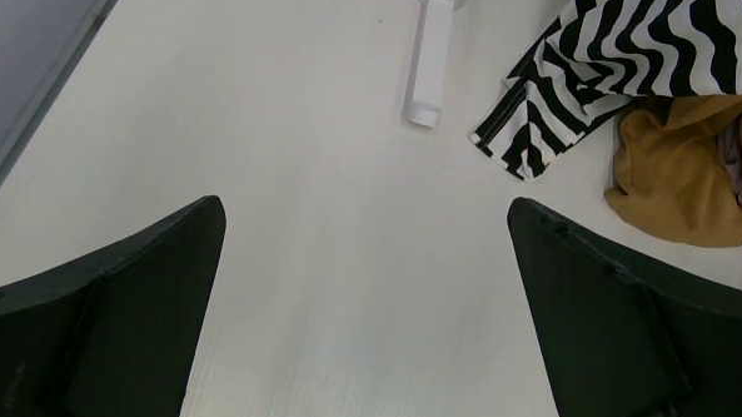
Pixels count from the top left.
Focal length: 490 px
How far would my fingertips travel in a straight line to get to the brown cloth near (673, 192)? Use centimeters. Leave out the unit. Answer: 44.5
